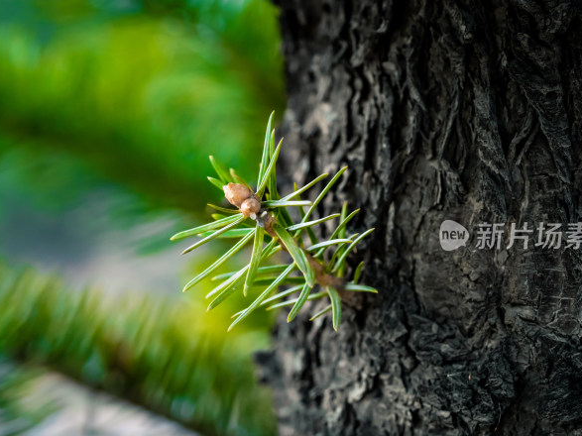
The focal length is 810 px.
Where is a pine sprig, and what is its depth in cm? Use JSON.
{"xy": [279, 236], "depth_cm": 23.0}
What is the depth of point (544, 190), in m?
0.24
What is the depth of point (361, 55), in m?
0.26
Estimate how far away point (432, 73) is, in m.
0.25
